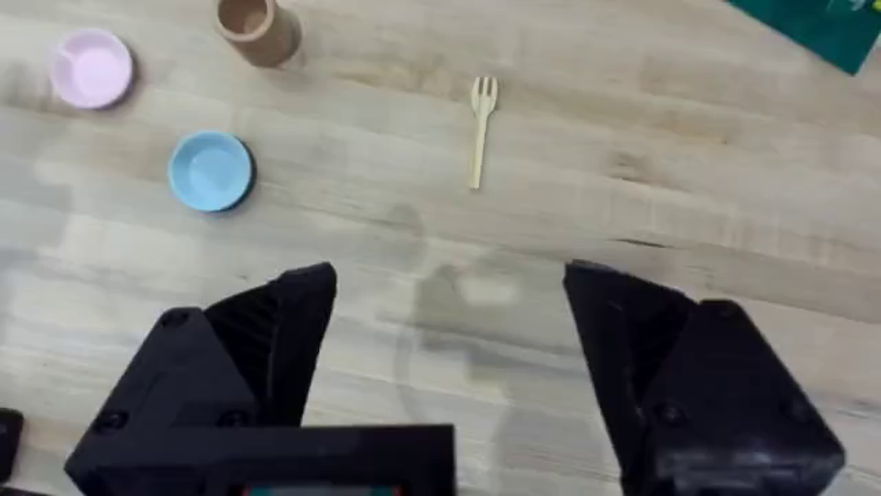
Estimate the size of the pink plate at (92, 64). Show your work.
Actual size: about 8.0 cm
Opposite edges: (51, 68), (132, 68)
Size in pixels = 132 - 51 = 81 px
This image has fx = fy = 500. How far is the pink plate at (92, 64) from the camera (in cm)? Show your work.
Depth = focal length * actual size / size in pixels = 500 * 8.0 / 81 = 49.4 cm
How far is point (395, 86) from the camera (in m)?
0.50
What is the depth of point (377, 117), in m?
0.50
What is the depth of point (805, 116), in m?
0.50
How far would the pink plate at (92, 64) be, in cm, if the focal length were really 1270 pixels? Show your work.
Depth = focal length * actual size / size in pixels = 1270 * 8.0 / 81 = 125.4 cm
